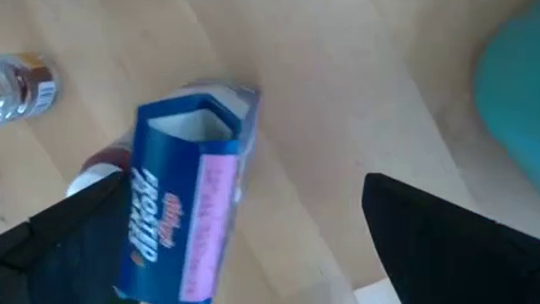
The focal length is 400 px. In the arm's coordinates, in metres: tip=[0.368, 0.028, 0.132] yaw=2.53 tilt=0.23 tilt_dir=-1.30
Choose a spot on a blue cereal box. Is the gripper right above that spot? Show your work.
Blue cereal box: pixel (195, 127)
Spot straight below the gripper: (273, 105)
Error right in the picture ≈ -0.022 m
Error up in the picture ≈ 0.012 m, after correcting for the viewing angle (in raw pixels, the point is below the landing spot)
Picture right, in the arm's axes = (cos(yaw), sin(yaw)) = (cos(2.53), sin(2.53)) = (-0.819, 0.574)
Picture up, in the arm's axes = (-sin(yaw), cos(yaw)) = (-0.574, -0.819)
Move = error right × picture right + error up × picture up = -0.022 × (-0.819, 0.574) + 0.012 × (-0.574, -0.819) = (0.011, -0.022) m
New position = tip + move = (0.368, 0.028) + (0.011, -0.022) = (0.379, 0.006) m
Distance to move = √(0.011² + (-0.022)²) = 0.025 m
Lined up (within 0.02 m)? 0.025 ≥ 0.02, so no
